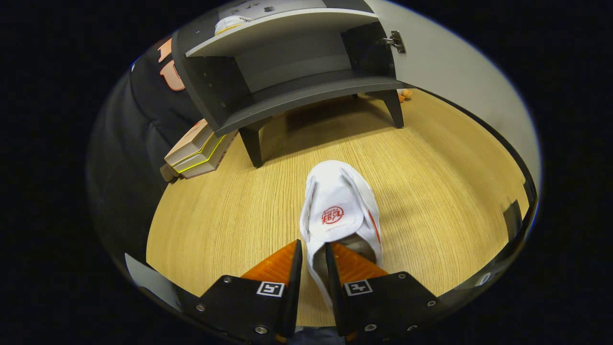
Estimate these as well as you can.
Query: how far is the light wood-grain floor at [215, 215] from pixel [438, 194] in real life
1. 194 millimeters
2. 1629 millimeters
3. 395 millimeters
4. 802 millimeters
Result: 3. 395 millimeters
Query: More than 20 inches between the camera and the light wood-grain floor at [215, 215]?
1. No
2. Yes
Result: 1. No
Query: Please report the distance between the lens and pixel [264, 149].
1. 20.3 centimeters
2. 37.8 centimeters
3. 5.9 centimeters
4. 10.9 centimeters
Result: 2. 37.8 centimeters
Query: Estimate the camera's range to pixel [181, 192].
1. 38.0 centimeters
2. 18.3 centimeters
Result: 1. 38.0 centimeters
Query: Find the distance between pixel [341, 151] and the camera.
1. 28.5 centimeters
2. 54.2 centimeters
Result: 1. 28.5 centimeters
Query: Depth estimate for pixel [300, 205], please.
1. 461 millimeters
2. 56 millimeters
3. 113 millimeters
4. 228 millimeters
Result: 4. 228 millimeters
